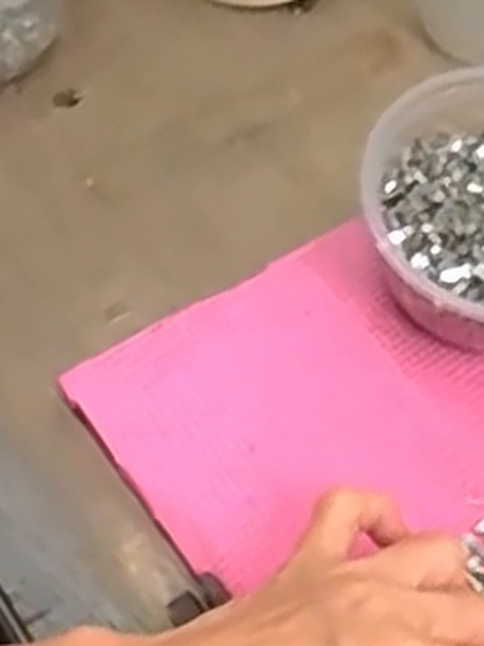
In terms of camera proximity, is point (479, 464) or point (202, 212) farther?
point (202, 212)

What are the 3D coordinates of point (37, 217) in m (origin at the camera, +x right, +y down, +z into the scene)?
(-0.088, -0.045, 0.487)

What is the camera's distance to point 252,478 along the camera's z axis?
1.355 ft

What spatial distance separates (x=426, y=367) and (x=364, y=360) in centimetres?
2.4

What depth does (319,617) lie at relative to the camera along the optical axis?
1.046 feet

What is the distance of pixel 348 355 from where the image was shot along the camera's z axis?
0.442 metres

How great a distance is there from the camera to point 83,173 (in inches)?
19.72

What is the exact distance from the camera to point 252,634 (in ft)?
1.050

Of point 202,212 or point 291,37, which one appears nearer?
point 202,212

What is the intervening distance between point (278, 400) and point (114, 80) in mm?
189

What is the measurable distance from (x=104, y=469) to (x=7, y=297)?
0.293ft

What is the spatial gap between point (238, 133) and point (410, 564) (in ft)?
0.774

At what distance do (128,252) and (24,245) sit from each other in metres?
0.044

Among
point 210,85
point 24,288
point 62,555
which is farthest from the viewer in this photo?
point 210,85

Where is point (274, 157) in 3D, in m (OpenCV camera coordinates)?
(0.015, -0.073, 0.510)

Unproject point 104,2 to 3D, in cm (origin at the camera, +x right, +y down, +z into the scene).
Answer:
(-6.6, -15.4, 55.3)

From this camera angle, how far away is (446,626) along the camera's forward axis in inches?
13.00

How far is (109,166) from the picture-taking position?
1.653ft

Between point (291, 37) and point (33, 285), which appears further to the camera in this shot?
point (291, 37)

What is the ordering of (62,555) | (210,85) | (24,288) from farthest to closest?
(210,85), (24,288), (62,555)

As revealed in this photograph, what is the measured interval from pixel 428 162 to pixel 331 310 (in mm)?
68

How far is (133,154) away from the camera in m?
0.508

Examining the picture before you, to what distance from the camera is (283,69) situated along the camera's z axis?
1.770 ft
